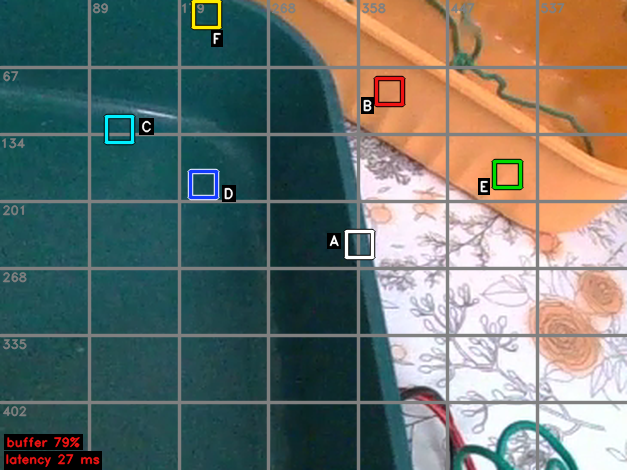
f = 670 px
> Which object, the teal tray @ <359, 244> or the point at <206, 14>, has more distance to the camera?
The point at <206, 14>
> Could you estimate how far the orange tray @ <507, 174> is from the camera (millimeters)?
305 millimetres
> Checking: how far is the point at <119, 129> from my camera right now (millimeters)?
289 millimetres
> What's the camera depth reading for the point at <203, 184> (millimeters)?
286 millimetres
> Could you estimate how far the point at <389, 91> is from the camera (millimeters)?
303 millimetres
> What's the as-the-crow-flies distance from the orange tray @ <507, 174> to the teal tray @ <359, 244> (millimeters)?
126 millimetres
